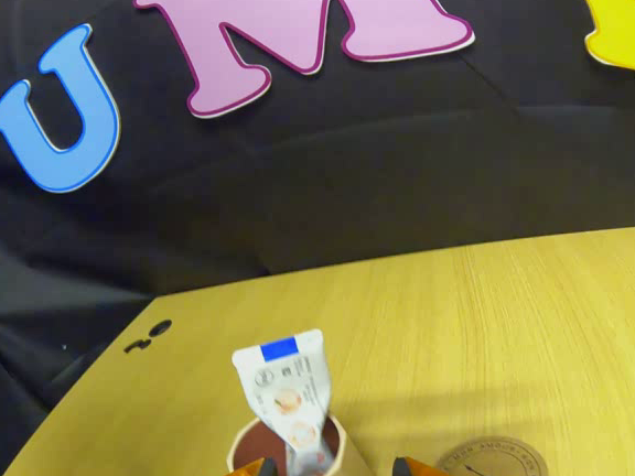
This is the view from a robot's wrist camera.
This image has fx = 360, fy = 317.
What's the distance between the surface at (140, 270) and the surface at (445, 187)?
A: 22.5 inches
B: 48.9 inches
A
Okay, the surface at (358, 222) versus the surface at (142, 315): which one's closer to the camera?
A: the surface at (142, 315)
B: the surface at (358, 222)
B
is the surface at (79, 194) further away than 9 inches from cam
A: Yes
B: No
A
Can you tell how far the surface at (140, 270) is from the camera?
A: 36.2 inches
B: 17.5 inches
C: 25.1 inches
C
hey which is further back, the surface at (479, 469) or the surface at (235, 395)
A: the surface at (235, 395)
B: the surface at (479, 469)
A
